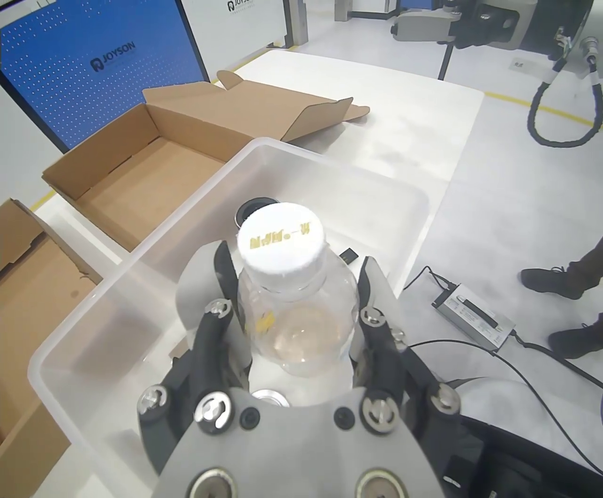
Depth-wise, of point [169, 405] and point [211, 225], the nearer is point [169, 405].
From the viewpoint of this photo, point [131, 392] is 22.0 cm away.
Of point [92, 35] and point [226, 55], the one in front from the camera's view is point [92, 35].
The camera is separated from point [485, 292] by 93.5 cm.
